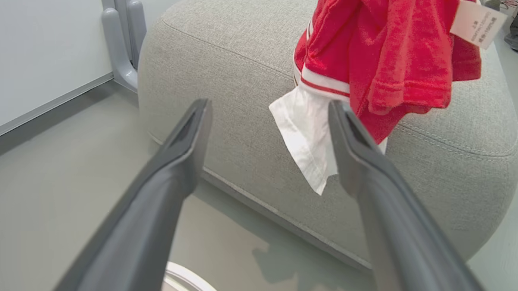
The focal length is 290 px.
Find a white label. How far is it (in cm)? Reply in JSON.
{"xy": [478, 25], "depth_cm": 20.4}
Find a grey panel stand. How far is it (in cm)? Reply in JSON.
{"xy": [118, 37], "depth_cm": 69.8}
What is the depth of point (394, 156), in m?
0.33
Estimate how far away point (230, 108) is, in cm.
40.6
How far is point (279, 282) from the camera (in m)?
0.49
